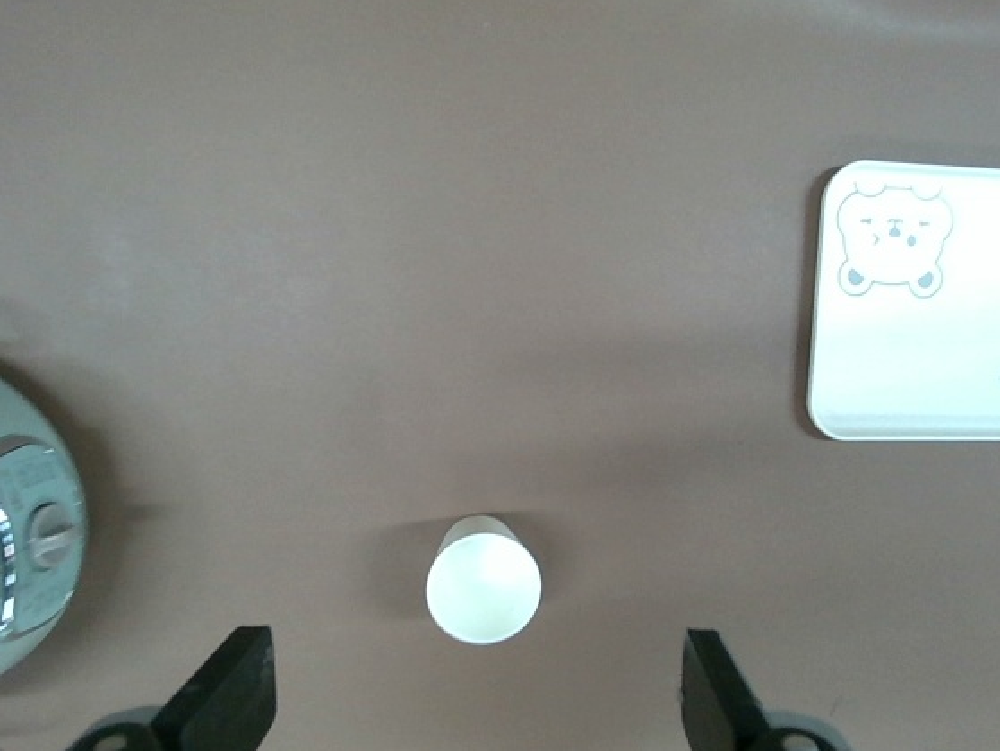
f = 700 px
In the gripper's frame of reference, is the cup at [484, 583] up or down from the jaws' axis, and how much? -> 0.082 meters down.
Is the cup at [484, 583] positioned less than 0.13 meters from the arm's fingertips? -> No.
